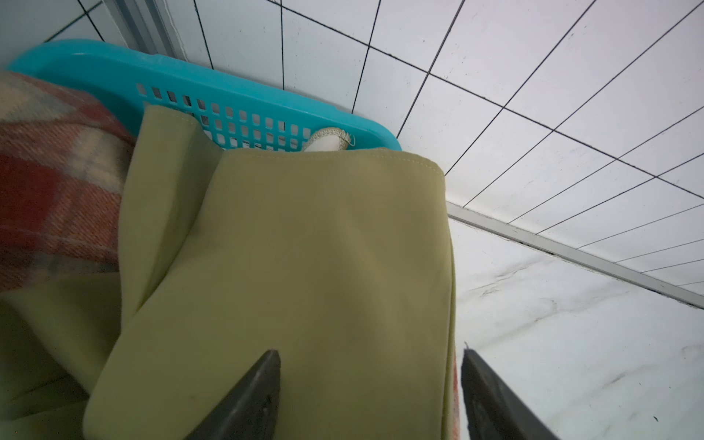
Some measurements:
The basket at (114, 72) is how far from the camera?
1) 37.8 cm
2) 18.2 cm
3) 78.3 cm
2
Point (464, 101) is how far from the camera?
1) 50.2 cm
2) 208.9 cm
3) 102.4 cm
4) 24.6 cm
4
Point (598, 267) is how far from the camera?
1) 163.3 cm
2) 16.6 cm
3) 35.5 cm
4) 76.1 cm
3
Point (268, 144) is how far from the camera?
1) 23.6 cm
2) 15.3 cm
1
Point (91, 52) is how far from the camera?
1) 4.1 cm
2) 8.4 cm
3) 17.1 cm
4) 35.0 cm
3
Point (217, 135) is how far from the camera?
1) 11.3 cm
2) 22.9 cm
2
